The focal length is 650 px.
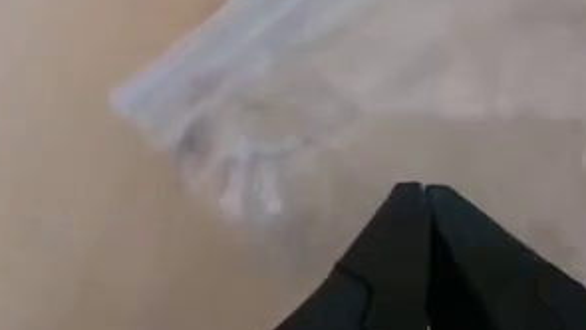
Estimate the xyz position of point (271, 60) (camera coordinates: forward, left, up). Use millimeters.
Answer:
(132, 4, 21)

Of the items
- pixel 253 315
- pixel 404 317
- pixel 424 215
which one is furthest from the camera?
pixel 253 315

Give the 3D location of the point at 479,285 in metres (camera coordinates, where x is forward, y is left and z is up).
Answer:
(0.068, -0.020, -0.013)

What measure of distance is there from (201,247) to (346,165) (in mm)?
32

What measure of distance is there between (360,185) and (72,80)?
6.2 cm

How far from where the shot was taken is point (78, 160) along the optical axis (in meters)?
0.132

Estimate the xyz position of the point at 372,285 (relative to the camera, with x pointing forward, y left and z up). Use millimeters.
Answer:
(69, -9, -13)

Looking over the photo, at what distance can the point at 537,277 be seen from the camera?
6.8cm

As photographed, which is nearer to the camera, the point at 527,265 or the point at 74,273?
the point at 527,265

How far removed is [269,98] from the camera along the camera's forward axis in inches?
5.16

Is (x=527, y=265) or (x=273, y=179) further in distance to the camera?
(x=273, y=179)

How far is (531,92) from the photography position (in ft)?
0.420

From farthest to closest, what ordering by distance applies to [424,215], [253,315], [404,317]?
[253,315]
[424,215]
[404,317]

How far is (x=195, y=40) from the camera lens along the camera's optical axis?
5.25 inches

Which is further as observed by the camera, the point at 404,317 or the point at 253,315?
the point at 253,315

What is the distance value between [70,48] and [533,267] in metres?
0.102

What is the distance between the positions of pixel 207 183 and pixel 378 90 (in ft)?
0.127

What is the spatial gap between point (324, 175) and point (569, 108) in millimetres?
52

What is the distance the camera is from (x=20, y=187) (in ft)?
0.431

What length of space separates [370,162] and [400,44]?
0.083 feet

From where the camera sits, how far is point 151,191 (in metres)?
0.130

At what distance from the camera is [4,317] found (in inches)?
5.05

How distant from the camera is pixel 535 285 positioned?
0.067m
